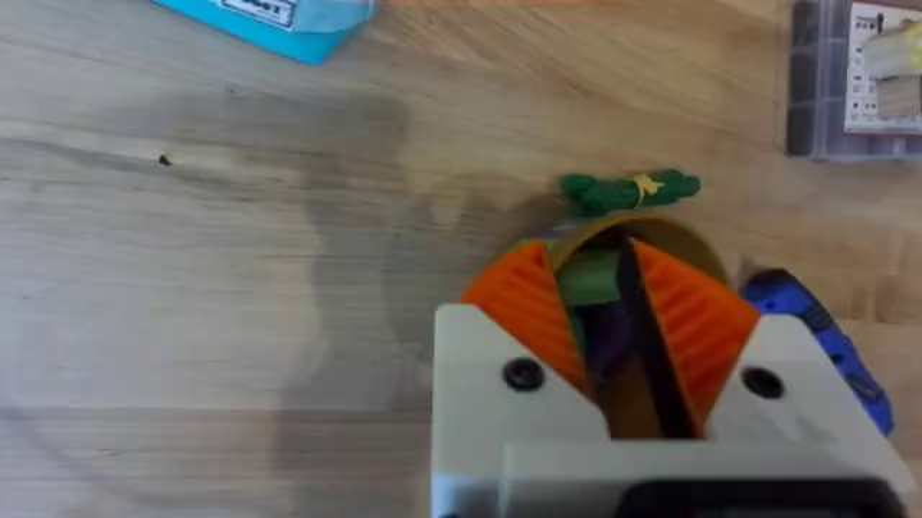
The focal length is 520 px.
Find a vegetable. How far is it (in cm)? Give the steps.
Position in the image: (627, 187)
Edges: (564, 197), (698, 190)
Apparent span = sqrt((698 - 564)**2 + (197 - 190)**2) = 134 px
True span ~ 9.6 cm
Distance from the camera = focal length * true span / apparent span = 520 * 9.6 / 134 = 37.3 cm
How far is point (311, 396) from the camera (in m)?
0.32
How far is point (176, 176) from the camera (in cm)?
28.0
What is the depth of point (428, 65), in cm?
32.1
